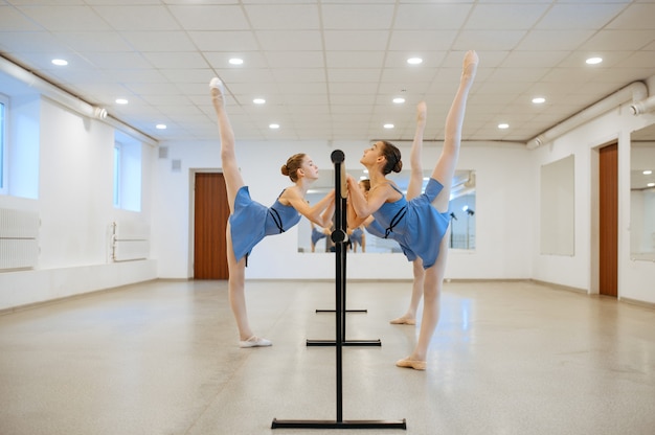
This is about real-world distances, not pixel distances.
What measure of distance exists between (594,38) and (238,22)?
371 cm

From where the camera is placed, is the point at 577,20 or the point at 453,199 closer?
the point at 577,20

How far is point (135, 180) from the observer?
1063 cm

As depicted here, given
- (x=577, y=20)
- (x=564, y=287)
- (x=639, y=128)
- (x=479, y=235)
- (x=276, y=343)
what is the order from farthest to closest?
(x=479, y=235) → (x=564, y=287) → (x=639, y=128) → (x=577, y=20) → (x=276, y=343)

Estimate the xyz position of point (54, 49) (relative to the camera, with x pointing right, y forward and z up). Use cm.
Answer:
(-308, 580, 190)

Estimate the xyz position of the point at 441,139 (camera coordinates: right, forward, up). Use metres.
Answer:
(2.42, 10.93, 1.66)

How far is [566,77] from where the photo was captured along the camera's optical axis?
6727mm

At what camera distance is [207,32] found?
210 inches

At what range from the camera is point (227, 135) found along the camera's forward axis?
3.84 m

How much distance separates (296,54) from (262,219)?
2926 mm

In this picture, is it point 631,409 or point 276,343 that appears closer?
point 631,409

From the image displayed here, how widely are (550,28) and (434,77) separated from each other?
1.78 meters

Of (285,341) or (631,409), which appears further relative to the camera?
(285,341)

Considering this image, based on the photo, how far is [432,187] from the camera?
3.26 metres

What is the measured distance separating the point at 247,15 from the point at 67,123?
4276 mm

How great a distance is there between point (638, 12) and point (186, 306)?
587cm

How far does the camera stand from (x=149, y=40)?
5531 mm

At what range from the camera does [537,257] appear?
1082 centimetres

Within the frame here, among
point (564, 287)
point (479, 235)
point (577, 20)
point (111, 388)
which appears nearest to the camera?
point (111, 388)

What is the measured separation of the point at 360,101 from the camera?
800 centimetres

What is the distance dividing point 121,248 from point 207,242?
2276 millimetres

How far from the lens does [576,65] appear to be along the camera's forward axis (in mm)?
6254

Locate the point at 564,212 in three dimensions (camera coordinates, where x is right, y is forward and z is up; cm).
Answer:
(441, 955, 9)
